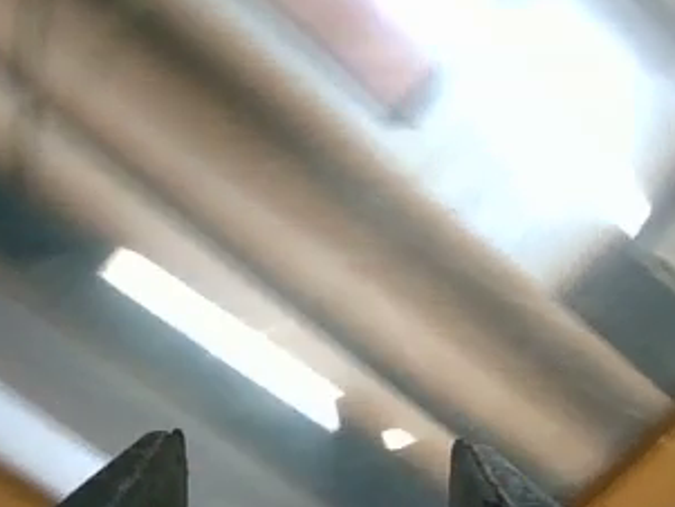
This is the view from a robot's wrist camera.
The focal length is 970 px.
What's the range from the camera to the spot at pixel <333, 425>? Answer: Roughly 25.4 centimeters.
need distance the spot at pixel <28, 299> to the spot at pixel <496, 478> Answer: Roughly 15.0 centimeters.
does the camera sit more than 30 centimeters from the spot at pixel <149, 196>
True or false? Answer: False.
Is it the spot at pixel <496, 478> or the spot at pixel <306, 431> that's closer to the camera? Answer: The spot at pixel <496, 478>.
please estimate depth for the spot at pixel <28, 299> Answer: Roughly 23.5 centimeters.
Quick one: depth of the spot at pixel <252, 79>? Answer: Roughly 22.2 centimeters.
i need the depth for the spot at pixel <371, 180> Answer: Roughly 23.2 centimeters.
